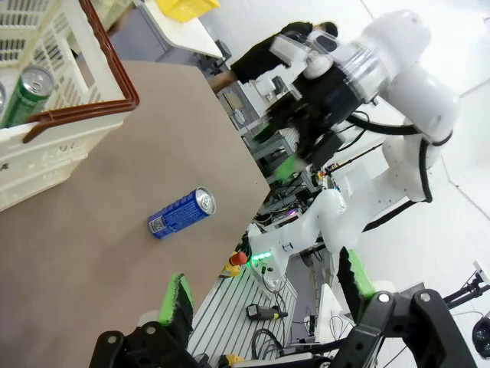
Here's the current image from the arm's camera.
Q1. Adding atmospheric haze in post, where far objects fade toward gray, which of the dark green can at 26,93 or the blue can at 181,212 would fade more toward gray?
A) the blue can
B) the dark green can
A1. A

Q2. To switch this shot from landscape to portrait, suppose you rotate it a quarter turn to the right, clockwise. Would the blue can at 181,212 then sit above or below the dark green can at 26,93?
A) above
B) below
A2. B

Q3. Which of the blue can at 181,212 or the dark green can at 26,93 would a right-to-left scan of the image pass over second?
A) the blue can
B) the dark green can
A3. B

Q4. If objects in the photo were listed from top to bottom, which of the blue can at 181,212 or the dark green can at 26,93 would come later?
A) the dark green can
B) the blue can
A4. B

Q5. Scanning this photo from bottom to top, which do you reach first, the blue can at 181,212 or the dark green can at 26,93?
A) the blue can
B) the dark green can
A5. A

